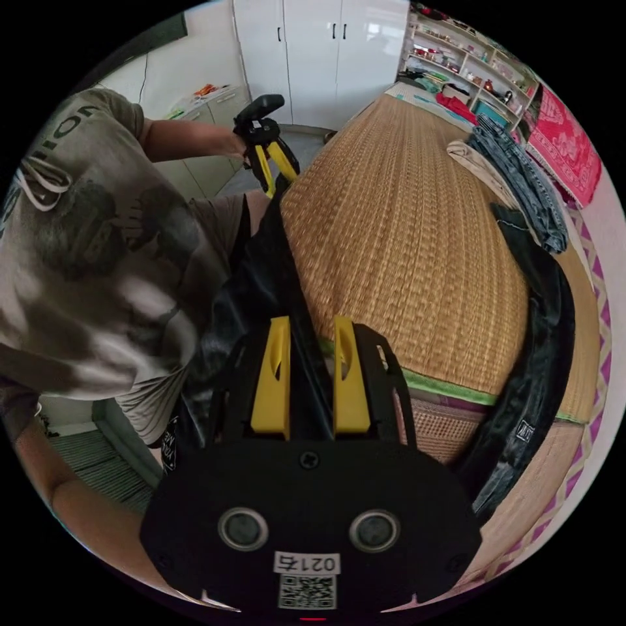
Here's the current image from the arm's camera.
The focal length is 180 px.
the surface at (366, 224) distance to camera ... 249 mm
the surface at (273, 291) distance to camera ... 231 mm
the surface at (454, 450) distance to camera ... 217 mm
the surface at (437, 180) distance to camera ... 282 mm
the surface at (285, 286) distance to camera ... 230 mm
the surface at (281, 282) distance to camera ... 231 mm
the surface at (394, 184) camera range ... 269 mm
the surface at (437, 180) distance from the surface at (285, 286) ... 404 mm
